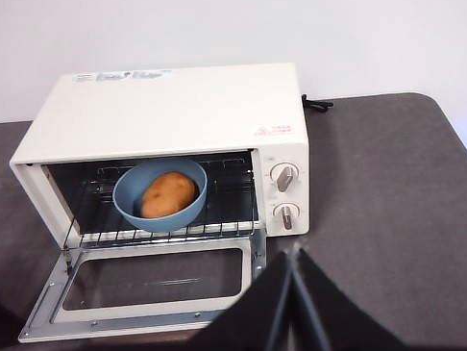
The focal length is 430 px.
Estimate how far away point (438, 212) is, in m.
0.721
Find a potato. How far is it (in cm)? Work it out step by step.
Location: (166, 193)
Edge pixels: (141, 204), (194, 183)
Size in the image = sqrt((194 - 141)^2 + (204 - 183)^2) = 57 px
Real size ≈ 7.3 cm
Distance from the camera = focal length * real size / size in the image = 430 * 7.3 / 57 = 55.1 cm
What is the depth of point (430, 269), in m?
0.636
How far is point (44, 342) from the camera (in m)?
0.557
